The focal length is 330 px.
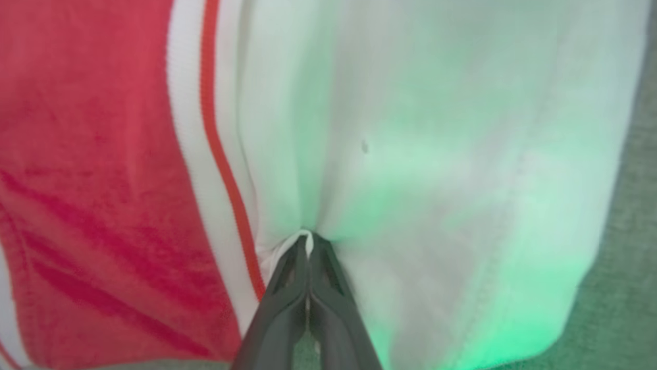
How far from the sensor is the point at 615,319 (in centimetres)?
7.5

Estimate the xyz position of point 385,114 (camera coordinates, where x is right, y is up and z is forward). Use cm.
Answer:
(1.2, 1.6, 7.5)

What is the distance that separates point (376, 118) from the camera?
0.246ft

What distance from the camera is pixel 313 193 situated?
0.081m

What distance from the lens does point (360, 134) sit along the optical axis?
7.6 cm

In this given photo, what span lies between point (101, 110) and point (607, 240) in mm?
124

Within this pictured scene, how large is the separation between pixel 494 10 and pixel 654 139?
0.138 feet

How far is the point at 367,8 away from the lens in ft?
0.234

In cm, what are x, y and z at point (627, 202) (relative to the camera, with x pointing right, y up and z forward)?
(6.2, -0.4, 7.0)

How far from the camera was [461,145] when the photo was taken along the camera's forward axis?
0.072 meters

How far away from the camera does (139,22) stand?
7.8 centimetres

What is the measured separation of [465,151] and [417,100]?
1.5 cm

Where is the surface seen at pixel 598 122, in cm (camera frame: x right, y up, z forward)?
(5.4, 1.2, 6.8)

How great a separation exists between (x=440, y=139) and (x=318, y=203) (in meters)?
0.031

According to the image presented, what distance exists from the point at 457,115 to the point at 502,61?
1.3cm

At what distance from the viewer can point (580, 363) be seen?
0.080 m

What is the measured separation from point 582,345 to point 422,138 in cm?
6.5

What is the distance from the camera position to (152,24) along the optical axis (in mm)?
78
